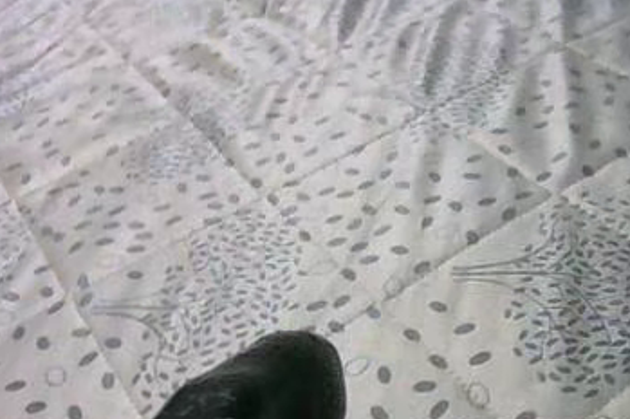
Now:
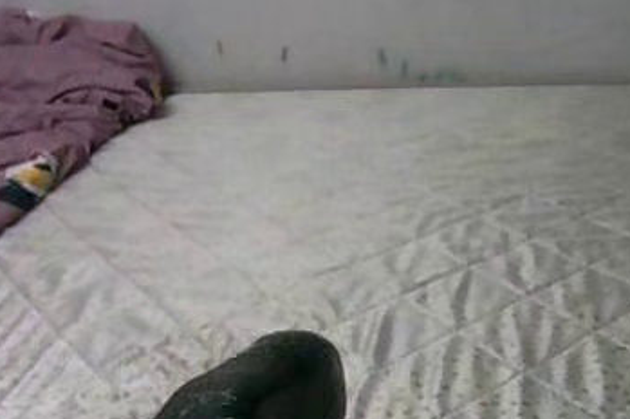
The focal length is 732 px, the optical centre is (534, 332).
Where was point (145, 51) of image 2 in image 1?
out of view
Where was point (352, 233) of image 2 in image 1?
out of view
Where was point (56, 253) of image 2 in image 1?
out of view
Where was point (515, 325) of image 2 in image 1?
out of view
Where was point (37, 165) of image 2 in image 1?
out of view
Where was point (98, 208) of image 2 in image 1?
out of view
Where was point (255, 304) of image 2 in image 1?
out of view
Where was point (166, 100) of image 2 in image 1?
out of view
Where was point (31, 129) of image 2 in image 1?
out of view
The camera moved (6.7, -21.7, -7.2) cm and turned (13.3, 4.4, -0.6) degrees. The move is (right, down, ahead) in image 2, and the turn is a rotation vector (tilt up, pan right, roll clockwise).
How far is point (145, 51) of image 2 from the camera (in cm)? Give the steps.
Match in image 1: out of view, so can't triangulate
Depth ≈ 130.6 cm
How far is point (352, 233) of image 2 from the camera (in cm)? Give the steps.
Match in image 1: out of view, so can't triangulate
Depth ≈ 90.6 cm
